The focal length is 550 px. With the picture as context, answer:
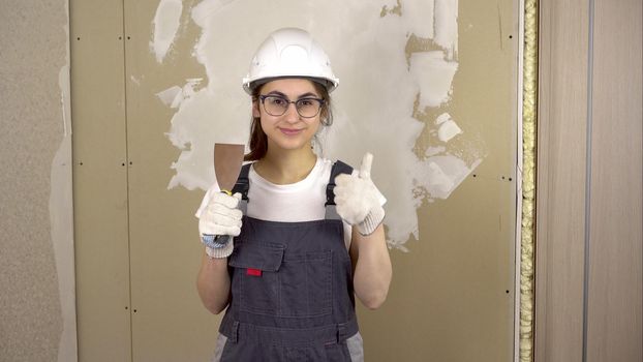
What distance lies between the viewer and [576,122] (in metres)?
1.55

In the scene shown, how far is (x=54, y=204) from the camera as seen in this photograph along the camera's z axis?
77.6 inches

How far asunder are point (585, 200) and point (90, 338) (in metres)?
1.75

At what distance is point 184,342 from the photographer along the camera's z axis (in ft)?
6.42

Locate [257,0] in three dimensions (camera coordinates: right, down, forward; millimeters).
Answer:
(-215, -611, 1850)

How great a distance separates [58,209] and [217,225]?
44.8 inches

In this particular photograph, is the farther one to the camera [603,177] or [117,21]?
[117,21]

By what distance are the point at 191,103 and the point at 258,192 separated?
742 mm

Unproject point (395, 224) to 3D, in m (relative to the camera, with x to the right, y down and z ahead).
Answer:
(0.24, 0.14, 1.80)

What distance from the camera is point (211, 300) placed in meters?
1.28

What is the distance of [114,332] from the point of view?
2.00 meters

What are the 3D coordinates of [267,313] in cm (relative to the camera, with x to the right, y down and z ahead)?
(-12, 30, 122)

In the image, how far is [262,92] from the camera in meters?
1.24

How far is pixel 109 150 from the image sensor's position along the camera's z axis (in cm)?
197

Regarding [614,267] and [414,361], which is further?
[414,361]

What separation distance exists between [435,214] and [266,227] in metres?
0.71

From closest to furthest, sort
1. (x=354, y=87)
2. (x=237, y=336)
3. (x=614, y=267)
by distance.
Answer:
(x=237, y=336) → (x=614, y=267) → (x=354, y=87)

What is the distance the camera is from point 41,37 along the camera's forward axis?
1932mm

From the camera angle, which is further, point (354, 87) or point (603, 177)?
point (354, 87)

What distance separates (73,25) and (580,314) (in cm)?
193

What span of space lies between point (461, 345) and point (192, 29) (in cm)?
139

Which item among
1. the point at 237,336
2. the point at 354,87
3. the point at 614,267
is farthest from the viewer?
the point at 354,87

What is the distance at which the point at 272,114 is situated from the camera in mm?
1203
